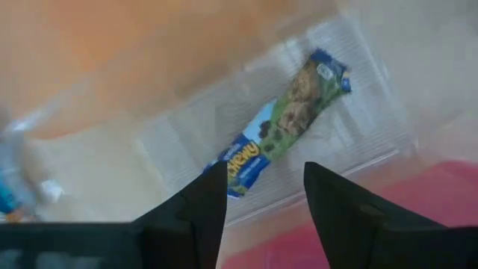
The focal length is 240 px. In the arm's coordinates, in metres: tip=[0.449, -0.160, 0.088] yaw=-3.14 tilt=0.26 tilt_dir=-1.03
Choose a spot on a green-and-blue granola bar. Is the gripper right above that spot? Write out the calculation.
Green-and-blue granola bar: pixel (287, 120)
Spot straight below the gripper: (264, 151)
Gap right in the picture ≈ 0.015 m
Gap up in the picture ≈ 0.021 m
Picture right, in the arm's axes = (cos(yaw), sin(yaw)) = (cos(-3.14), sin(-3.14)) = (-1.000, -0.002)
Picture up, in the arm's axes = (-sin(yaw), cos(yaw)) = (0.002, -1.000)
Move = gap right * picture right + gap up * picture up = 0.015 * (-1.000, -0.002) + 0.021 * (0.002, -1.000) = (-0.015, -0.021) m
Target = tip + move = (0.449, -0.160) + (-0.015, -0.021) = (0.434, -0.181) m
Length of the move = sqrt((-0.015)^2 + (-0.021)^2) = 0.026 m
Lined up (within 0.02 m)? 0.026 >= 0.02, so no
